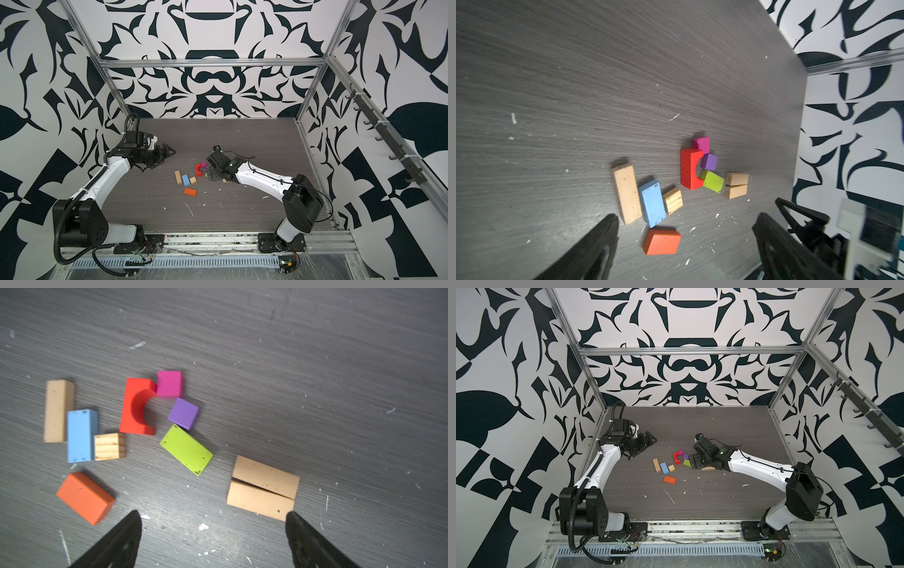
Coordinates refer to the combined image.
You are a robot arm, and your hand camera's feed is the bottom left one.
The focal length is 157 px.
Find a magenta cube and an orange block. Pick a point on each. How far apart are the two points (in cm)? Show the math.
Magenta cube: pixel (169, 384), depth ≈ 19.5 cm
Orange block: pixel (84, 497), depth ≈ 18.6 cm
Difference across the image ≈ 16.2 cm
Depth difference = 19.5 − 18.6 = 0.9 cm
Distance = √(difference across the image² + depth difference²) = √(16.2² + 0.9²) = 16.2 cm
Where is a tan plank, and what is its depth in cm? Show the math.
Location: (59, 410)
Edges: (57, 442), (61, 379)
Apparent size = √((61 − 57)² + (442 − 379)²) = 63 px
Actual size ≈ 7.6 cm
Distance from the camera = focal length × actual size ÷ apparent size = 157 × 7.6 ÷ 63 = 18.9 cm
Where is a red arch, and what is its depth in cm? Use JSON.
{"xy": [134, 406], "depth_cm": 18.7}
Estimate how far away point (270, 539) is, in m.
0.188
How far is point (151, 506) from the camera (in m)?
0.197
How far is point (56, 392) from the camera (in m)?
0.202
